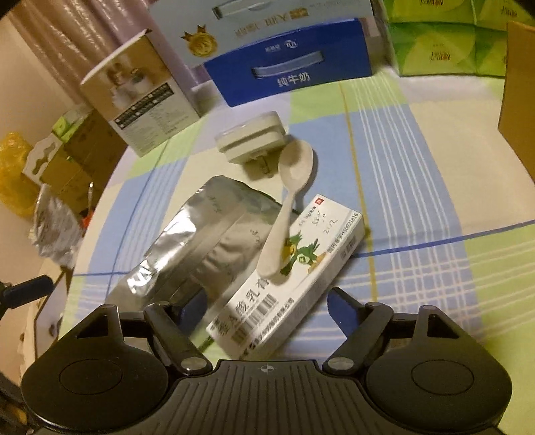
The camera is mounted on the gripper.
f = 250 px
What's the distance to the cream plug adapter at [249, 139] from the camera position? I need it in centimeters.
That's 20.6 centimeters.
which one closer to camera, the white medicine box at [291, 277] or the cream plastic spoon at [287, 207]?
Going with the white medicine box.
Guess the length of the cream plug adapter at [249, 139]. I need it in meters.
Roughly 0.058 meters at its longest.
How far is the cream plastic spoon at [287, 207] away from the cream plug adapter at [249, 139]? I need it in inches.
Approximately 2.9 inches.
